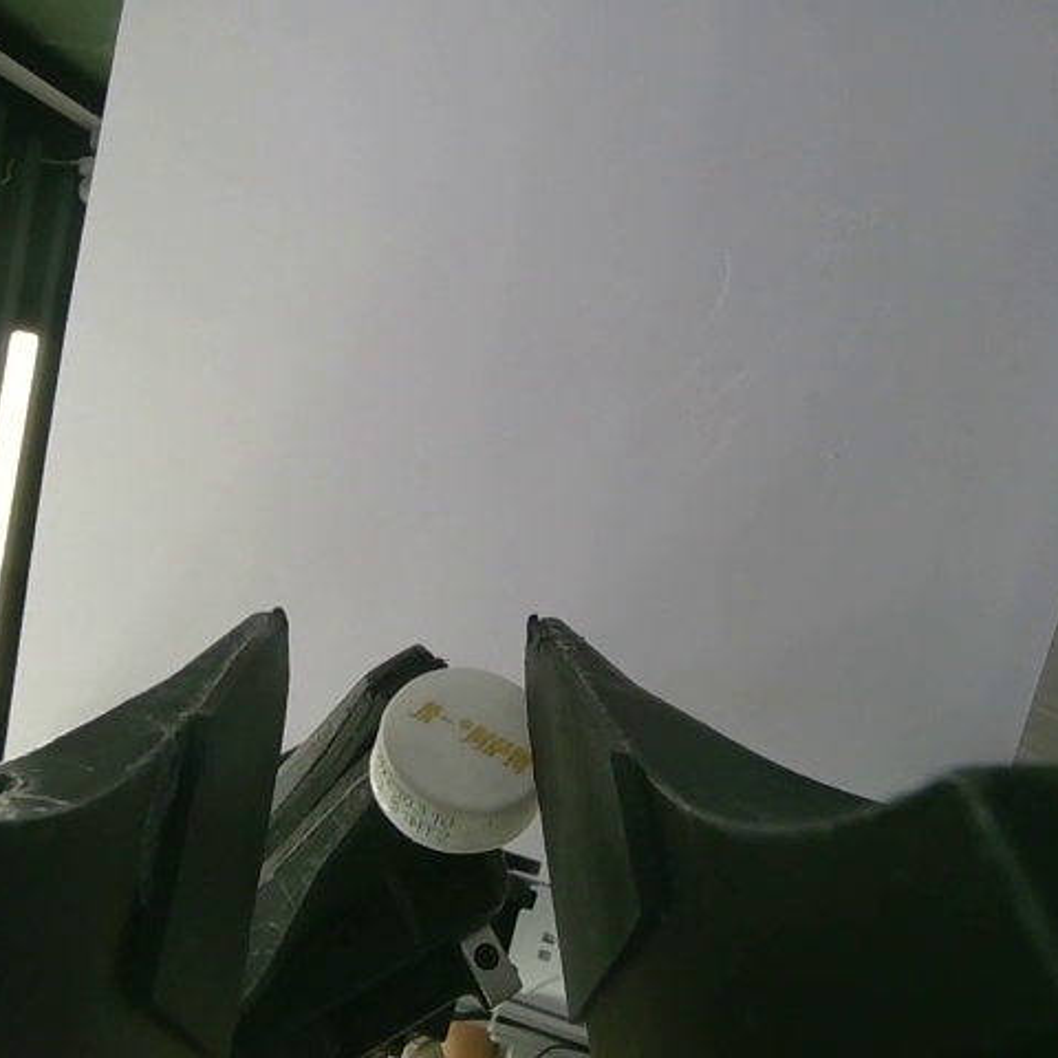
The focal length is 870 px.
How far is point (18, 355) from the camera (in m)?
2.329
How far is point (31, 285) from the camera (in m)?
2.328
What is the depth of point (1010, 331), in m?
0.692
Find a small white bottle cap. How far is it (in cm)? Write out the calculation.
Position in the image: (450, 759)
Endpoints: (440, 671), (460, 851)
Span in the image = √((460 − 440)² + (851 − 671)²) = 181 px
Real span ≈ 3.0 cm
Depth = focal length × real span / span in the image = 870 × 3.0 / 181 = 14.4 cm
